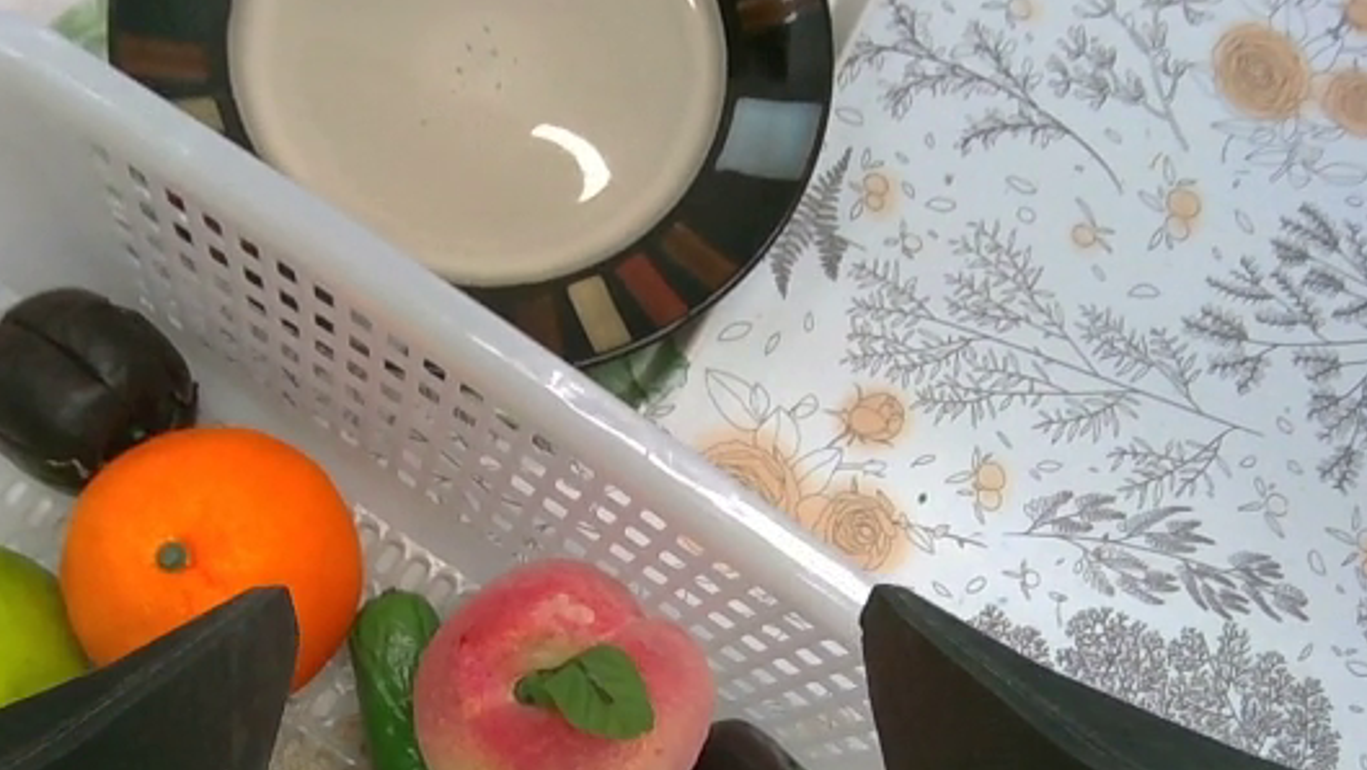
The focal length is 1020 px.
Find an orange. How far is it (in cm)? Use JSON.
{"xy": [202, 515], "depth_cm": 24.3}
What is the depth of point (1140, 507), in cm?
34.9
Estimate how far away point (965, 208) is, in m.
0.359
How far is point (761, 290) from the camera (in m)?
0.346
